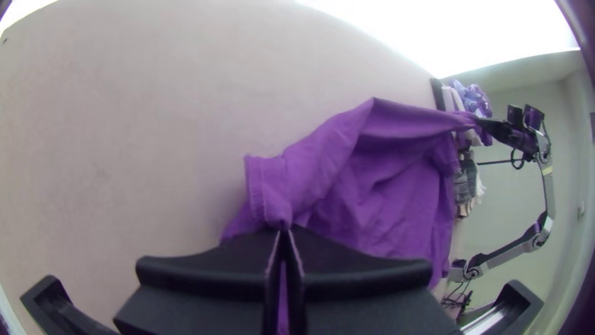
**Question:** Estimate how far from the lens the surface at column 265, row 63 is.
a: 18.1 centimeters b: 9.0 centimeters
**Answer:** a: 18.1 centimeters

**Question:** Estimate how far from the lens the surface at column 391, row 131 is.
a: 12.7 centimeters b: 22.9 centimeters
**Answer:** b: 22.9 centimeters

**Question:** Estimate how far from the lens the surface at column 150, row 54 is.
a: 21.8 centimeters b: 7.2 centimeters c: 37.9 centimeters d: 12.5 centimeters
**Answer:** d: 12.5 centimeters

